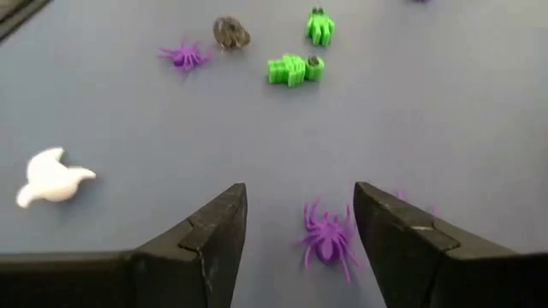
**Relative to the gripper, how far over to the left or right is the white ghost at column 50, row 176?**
10.3 centimeters left

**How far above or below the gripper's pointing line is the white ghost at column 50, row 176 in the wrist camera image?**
0.6 centimeters up

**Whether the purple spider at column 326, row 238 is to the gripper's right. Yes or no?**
yes

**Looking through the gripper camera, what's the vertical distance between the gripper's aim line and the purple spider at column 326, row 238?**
1.9 centimeters down

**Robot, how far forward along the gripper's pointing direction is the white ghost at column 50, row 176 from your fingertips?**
0.8 centimeters

